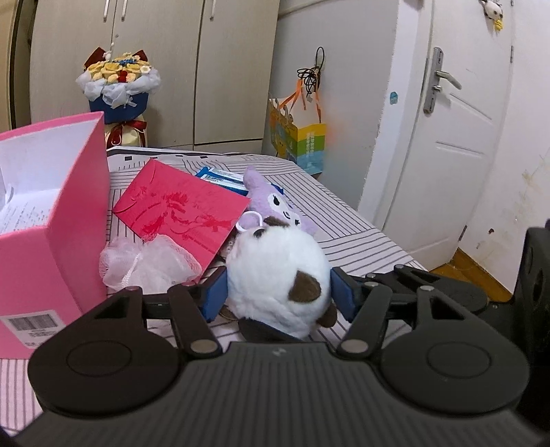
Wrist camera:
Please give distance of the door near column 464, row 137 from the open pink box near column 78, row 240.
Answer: I get 115cm.
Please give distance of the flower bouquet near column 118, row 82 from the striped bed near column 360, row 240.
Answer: I get 71cm.
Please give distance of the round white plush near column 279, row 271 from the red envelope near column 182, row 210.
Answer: I get 15cm.
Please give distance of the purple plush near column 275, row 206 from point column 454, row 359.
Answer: I get 22cm.
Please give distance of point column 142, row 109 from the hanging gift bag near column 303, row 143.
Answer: I get 52cm.
